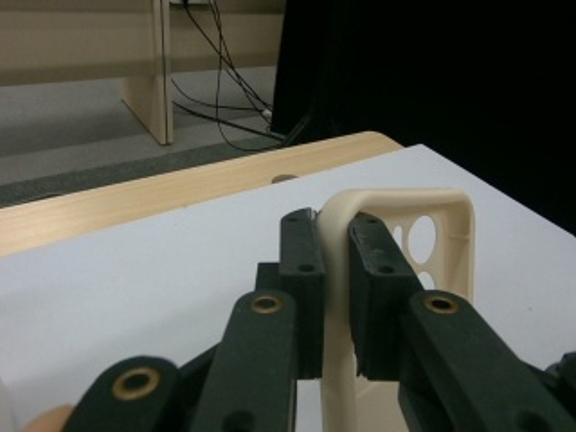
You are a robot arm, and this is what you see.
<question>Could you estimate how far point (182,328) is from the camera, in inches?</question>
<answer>11.8</answer>
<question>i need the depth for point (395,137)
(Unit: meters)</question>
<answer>1.322</answer>
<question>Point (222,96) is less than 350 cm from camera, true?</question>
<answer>yep</answer>
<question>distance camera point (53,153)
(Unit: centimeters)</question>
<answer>155.8</answer>
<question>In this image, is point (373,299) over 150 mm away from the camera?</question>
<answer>nope</answer>
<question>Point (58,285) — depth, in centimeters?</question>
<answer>31.2</answer>
